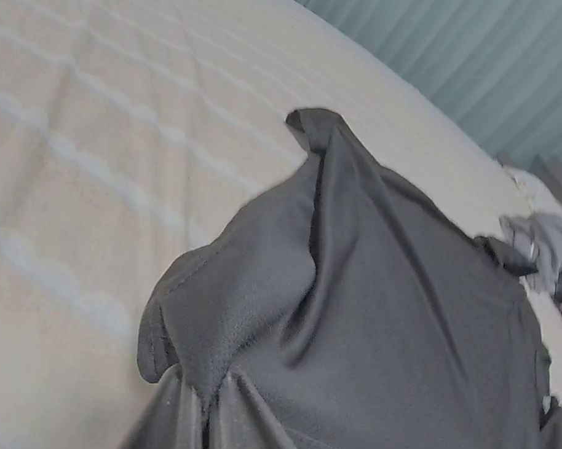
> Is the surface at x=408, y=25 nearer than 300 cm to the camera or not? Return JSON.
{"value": true}
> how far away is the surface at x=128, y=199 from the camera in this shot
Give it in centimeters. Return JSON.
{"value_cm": 18.2}
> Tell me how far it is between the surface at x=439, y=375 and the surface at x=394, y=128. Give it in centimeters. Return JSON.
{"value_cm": 48.0}
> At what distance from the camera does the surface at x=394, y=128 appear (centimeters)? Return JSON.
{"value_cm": 60.7}
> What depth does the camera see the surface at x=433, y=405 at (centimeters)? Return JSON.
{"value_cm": 22.6}
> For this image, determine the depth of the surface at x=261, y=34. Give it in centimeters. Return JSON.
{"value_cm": 53.4}
